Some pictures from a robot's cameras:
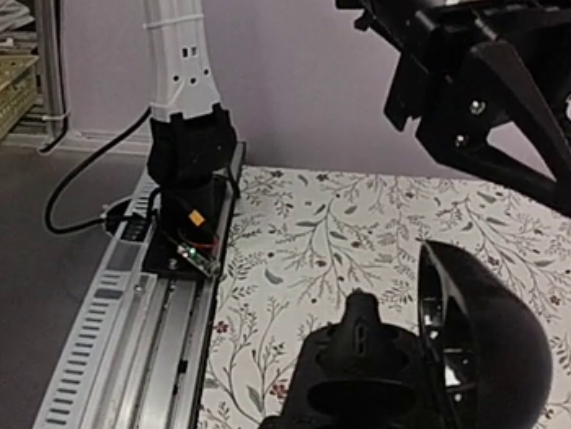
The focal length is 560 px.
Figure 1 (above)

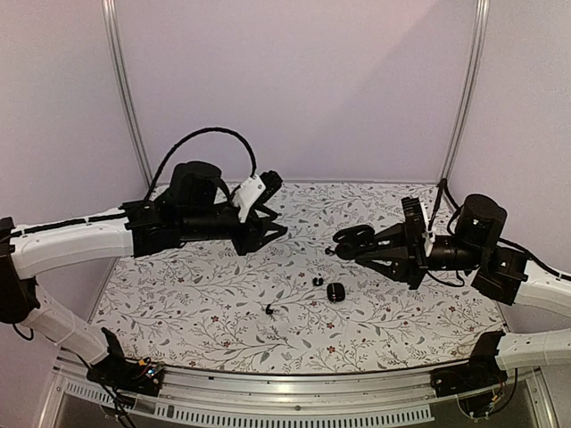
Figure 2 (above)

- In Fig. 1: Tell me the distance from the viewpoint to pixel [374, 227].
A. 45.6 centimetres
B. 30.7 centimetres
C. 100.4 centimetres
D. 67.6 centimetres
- D.
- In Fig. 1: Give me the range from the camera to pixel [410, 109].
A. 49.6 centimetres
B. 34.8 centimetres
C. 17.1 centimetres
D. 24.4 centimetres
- D.
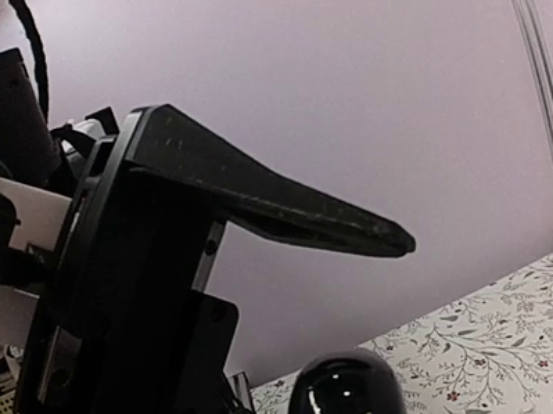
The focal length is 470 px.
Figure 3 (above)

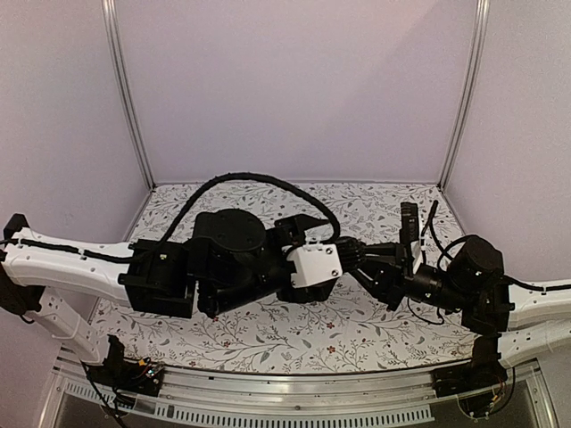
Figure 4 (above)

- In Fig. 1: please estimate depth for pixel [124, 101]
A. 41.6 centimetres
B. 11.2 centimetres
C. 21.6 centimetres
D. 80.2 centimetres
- D.
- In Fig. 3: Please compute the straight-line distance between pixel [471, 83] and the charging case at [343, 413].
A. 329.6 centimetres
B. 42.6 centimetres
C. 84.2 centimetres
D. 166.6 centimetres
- C.
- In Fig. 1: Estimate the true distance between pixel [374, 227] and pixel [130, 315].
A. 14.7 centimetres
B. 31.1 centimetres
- B.
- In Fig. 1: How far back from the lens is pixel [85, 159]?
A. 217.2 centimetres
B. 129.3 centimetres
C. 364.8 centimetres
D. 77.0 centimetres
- D.
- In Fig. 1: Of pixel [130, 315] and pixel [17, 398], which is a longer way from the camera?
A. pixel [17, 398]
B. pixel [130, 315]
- B.
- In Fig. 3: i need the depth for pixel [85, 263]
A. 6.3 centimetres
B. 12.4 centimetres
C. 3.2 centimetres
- B.
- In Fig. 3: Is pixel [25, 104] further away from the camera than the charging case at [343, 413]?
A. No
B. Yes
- B.
